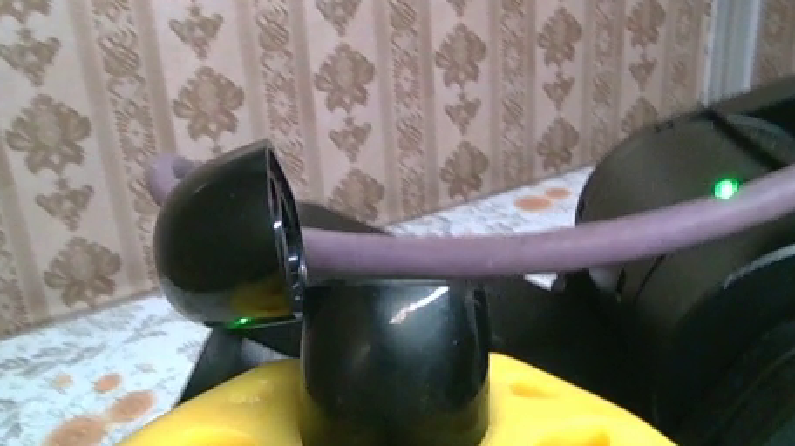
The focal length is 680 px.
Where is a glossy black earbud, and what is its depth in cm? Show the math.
Pixel: (229, 250)
Endpoints: (211, 160), (244, 324)
Size in pixels = √((244 - 211)² + (324 - 160)²) = 167 px
Actual size ≈ 1.9 cm
Distance from the camera = focal length × actual size / size in pixels = 680 × 1.9 / 167 = 7.7 cm
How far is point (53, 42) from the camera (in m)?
0.57
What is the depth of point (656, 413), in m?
0.12
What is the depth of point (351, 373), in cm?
6.5
